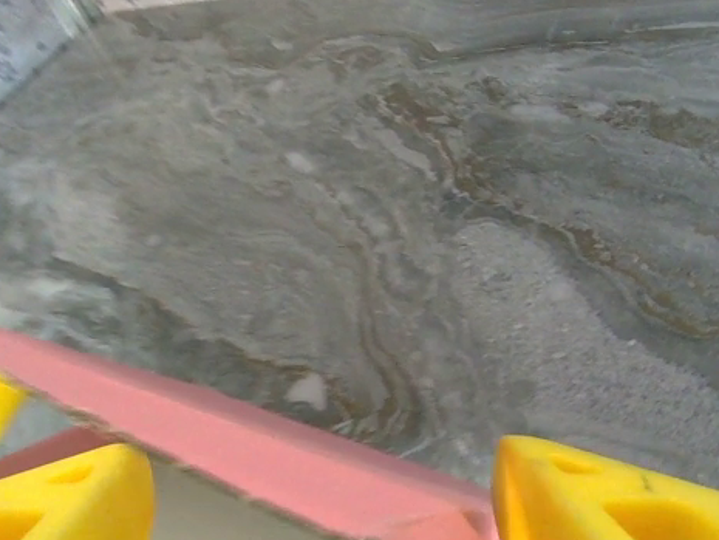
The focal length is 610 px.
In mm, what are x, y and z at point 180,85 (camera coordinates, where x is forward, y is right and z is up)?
(542, -166, 171)

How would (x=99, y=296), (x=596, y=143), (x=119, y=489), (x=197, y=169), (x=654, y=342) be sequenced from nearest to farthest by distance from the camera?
(x=119, y=489)
(x=654, y=342)
(x=596, y=143)
(x=99, y=296)
(x=197, y=169)

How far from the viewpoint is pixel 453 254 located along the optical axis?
1.060 feet

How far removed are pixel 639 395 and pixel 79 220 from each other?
392 mm

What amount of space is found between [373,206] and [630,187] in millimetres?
138

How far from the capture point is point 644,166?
1.063 ft

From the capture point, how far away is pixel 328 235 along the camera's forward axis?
1.177 ft

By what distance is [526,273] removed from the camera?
30.2 cm

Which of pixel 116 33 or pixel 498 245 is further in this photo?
pixel 116 33

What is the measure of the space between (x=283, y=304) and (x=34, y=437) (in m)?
0.155

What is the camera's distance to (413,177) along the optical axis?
370 mm

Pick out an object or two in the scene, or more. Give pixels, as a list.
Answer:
- box (283,451)

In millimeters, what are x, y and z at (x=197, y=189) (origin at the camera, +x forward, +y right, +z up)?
(429, -118, 58)

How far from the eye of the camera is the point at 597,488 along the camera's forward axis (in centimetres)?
7.6

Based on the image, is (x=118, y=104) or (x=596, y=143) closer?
(x=596, y=143)

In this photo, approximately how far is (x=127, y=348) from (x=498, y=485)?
296mm

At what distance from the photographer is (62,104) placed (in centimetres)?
59.8

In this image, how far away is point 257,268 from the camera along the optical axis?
35.8cm
